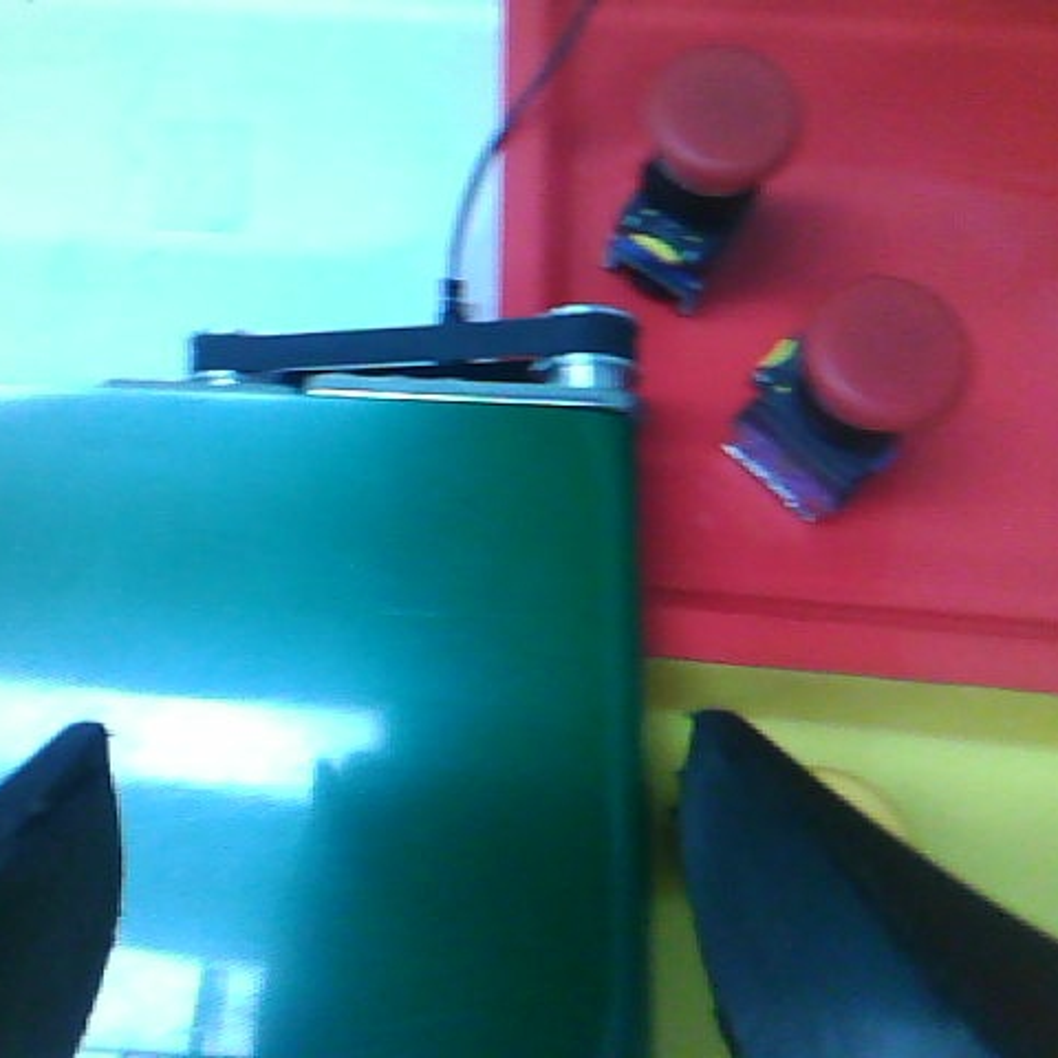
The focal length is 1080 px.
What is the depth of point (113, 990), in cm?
22.9
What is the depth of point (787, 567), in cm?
31.8
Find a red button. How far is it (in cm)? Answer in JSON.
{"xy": [724, 109], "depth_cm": 27.3}
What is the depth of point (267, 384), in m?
0.291
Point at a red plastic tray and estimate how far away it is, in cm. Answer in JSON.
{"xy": [948, 170], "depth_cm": 35.1}
